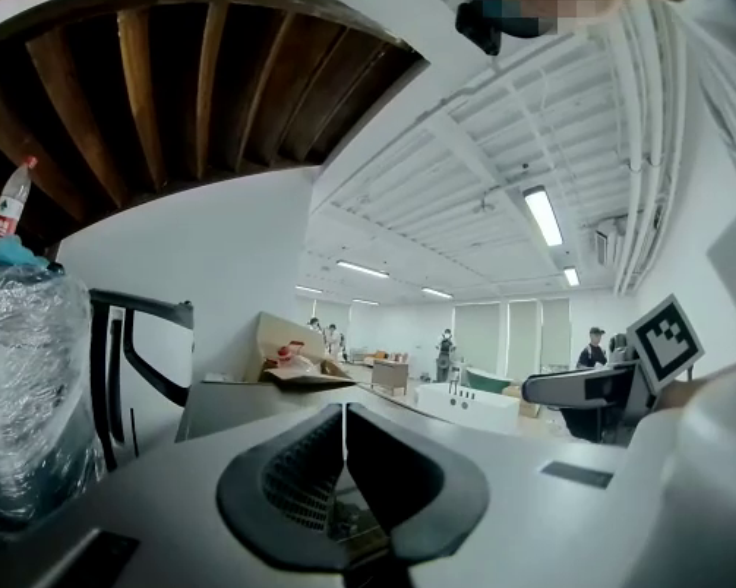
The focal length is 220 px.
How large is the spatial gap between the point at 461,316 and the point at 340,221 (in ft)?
14.757

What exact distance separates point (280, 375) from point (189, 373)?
595 mm

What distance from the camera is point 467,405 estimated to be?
2.889m

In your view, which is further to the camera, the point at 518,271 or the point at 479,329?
the point at 479,329

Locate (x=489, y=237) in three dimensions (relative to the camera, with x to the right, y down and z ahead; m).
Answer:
(1.783, -0.819, 3.039)

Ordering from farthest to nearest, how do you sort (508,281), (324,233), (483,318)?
(483,318) > (508,281) > (324,233)

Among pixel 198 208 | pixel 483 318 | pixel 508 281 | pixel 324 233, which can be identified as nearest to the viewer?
pixel 198 208

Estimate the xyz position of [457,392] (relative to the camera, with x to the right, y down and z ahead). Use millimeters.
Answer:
(1401, 1507, 3171)

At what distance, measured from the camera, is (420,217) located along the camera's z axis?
2.783 meters

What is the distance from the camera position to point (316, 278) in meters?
4.873

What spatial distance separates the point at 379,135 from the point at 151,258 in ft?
5.606

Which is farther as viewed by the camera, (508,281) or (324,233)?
(508,281)

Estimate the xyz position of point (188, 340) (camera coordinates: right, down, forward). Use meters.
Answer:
(-0.875, 0.227, 0.862)

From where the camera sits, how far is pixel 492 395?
3.029m

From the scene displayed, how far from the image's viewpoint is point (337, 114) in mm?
1314

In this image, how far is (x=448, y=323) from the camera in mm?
5695

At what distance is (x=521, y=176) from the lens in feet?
5.844

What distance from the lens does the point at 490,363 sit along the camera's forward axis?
5210 millimetres

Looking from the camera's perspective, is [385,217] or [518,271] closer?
[385,217]

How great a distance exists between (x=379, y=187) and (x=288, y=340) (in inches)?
71.59

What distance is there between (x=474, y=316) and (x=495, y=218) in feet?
11.914

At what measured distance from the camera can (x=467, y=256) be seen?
3808 mm

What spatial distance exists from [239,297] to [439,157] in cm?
200.1
